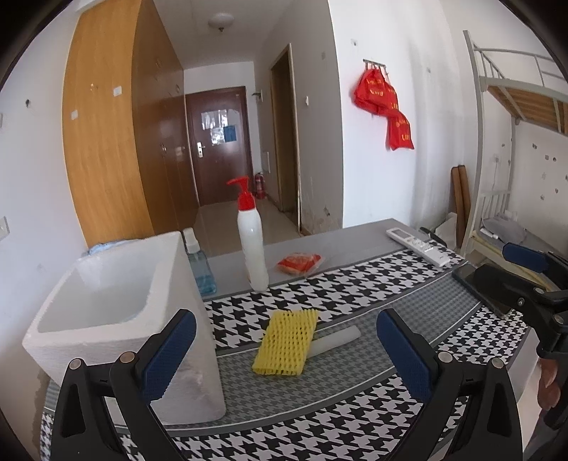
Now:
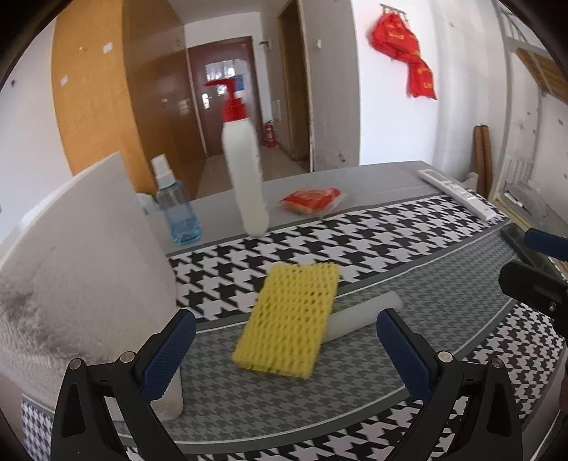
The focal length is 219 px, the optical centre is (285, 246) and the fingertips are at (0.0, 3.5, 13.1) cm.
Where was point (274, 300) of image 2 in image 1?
[276, 332]
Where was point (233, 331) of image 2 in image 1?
[249, 353]
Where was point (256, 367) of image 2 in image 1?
[268, 372]
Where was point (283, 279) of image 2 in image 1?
[281, 320]
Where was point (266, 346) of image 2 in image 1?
[274, 358]
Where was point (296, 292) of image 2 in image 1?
[290, 327]
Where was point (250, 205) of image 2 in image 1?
[256, 270]
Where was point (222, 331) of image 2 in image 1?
[242, 353]
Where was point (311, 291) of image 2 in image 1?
[300, 327]
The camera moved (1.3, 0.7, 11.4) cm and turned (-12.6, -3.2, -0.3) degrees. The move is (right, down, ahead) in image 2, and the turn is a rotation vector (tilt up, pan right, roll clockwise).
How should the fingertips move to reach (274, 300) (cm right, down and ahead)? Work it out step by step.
Same point in image 1: (276, 332)
Lens distortion: too large to triangulate
Estimated depth ≈ 18.0 cm
Right of the camera = (x - centre x) × depth / focal length = (274 - 285) × 18.0 / 219 = -0.9 cm
Down from the camera = (y - centre y) × depth / focal length = (300 - 246) × 18.0 / 219 = 4.4 cm
From the fingertips = (right, down, depth) - fingertips = (-0.9, 4.4, 18.0) - (0.0, 3.5, 13.1) = (-0.9, 0.9, 4.9) cm
If I closed now, would that point be between the fingertips? no
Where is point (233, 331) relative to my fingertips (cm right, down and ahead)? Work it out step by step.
Same point in image 1: (249, 353)
Lens distortion: too large to triangulate
Estimated depth ≈ 18.0 cm
Right of the camera ≈ -4.6 cm
Down from the camera ≈ 7.5 cm
From the fingertips = (right, down, depth) - fingertips = (-4.6, 7.5, 18.0) - (0.0, 3.5, 13.1) = (-4.6, 4.0, 4.9) cm
If I closed now, would that point be between the fingertips? no
